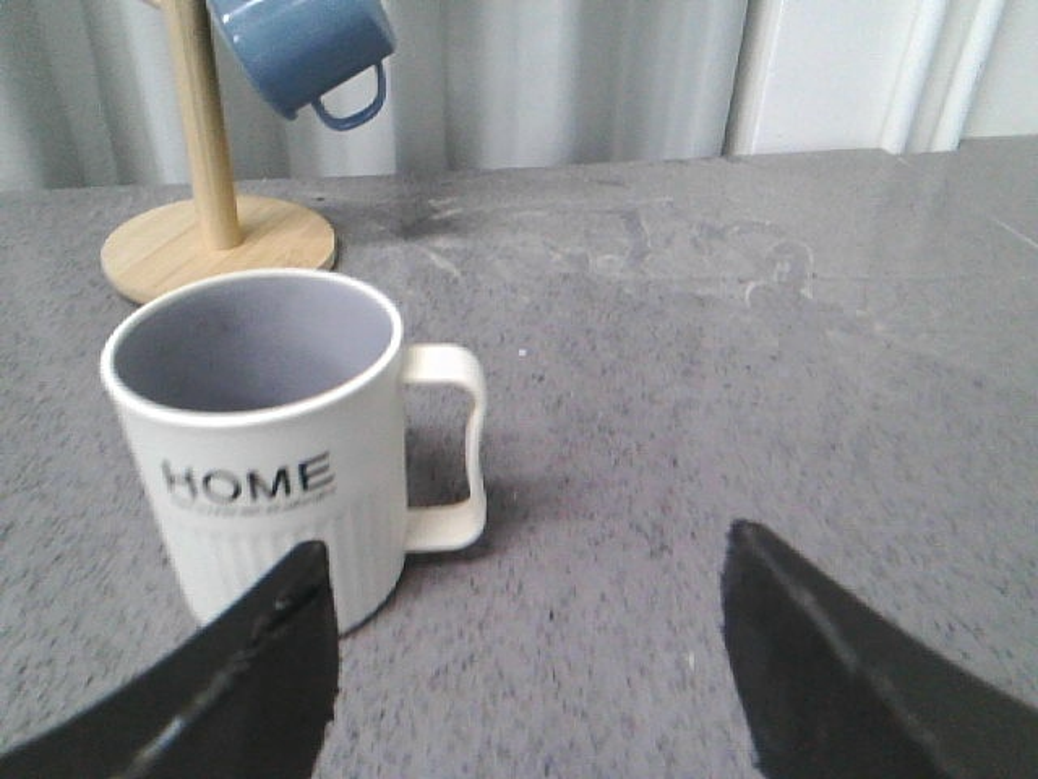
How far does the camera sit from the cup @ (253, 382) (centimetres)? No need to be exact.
It's about 27 centimetres away.
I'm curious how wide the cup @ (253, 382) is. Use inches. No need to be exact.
About 4 inches, judging by the image.
